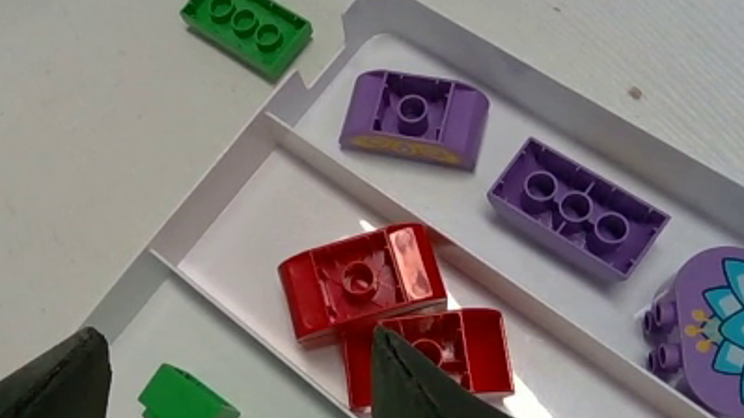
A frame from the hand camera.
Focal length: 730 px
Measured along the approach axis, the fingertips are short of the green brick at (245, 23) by 0.253 m.
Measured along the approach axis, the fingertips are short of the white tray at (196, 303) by 0.121 m.
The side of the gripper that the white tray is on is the left.
